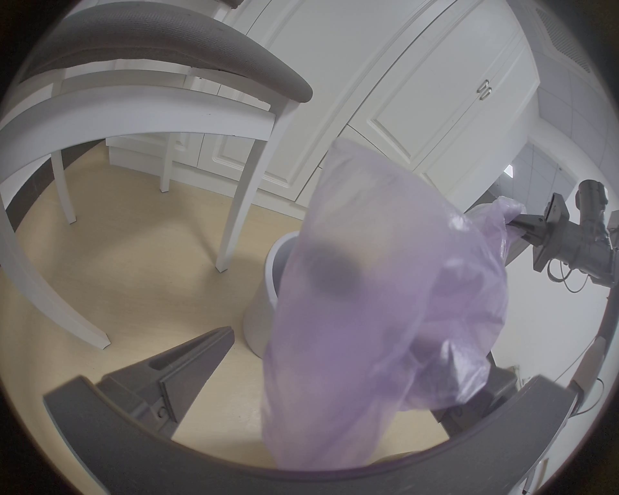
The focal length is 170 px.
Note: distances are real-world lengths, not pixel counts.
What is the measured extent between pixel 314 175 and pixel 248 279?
44.2 centimetres

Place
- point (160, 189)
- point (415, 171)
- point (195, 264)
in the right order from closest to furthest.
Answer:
1. point (195, 264)
2. point (160, 189)
3. point (415, 171)

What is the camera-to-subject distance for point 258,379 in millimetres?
290

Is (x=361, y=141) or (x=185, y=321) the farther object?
(x=361, y=141)

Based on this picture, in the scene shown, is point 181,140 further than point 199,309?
Yes

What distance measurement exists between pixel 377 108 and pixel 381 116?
0.036 m

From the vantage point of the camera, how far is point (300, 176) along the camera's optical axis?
600 millimetres

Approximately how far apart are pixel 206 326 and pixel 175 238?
0.256 m

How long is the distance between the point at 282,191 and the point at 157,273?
0.504 m

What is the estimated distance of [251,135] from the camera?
0.177 m

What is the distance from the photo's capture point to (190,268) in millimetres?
362

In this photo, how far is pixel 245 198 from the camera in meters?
0.267

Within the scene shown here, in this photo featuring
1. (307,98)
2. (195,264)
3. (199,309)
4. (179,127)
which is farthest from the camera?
(195,264)

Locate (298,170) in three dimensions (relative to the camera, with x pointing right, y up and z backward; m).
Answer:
(-0.038, 0.284, -0.581)

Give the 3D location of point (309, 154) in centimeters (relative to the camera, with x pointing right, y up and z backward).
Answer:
(0.1, 32.5, -53.8)

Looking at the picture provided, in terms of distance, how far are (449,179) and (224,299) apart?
1143mm

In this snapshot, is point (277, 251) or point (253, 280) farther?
point (253, 280)

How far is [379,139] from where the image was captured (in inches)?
20.45

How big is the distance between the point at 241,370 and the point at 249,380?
2.8 centimetres

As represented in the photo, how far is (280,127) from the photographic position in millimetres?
199

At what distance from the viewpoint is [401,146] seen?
0.550 metres

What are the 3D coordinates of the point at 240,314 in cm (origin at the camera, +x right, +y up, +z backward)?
(-16.2, -16.0, -36.9)

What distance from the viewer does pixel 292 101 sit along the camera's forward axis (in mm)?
172
